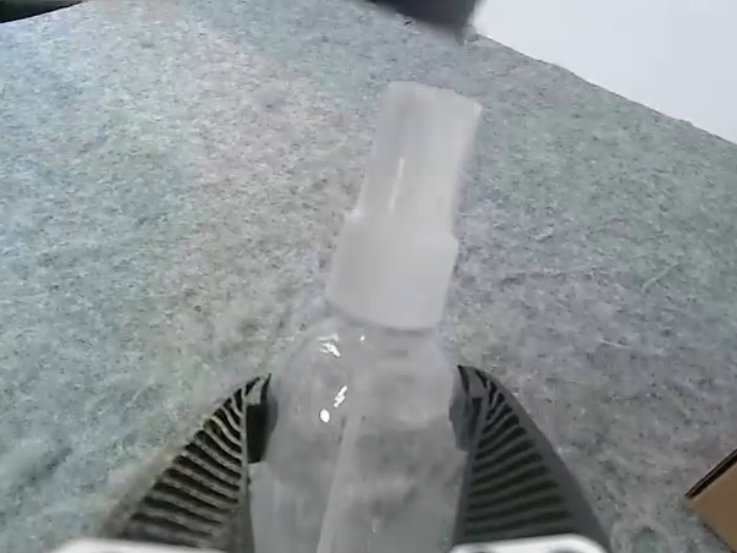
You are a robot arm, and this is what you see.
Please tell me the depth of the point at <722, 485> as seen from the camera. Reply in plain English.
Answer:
Roughly 194 mm from the viewpoint.
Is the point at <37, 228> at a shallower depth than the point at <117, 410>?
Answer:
No
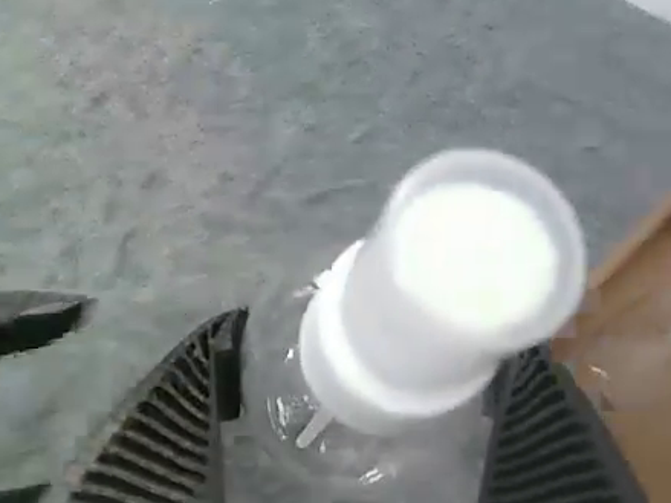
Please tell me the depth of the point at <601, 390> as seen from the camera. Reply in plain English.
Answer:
Roughly 353 mm from the viewpoint.
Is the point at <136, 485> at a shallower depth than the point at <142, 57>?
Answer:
Yes
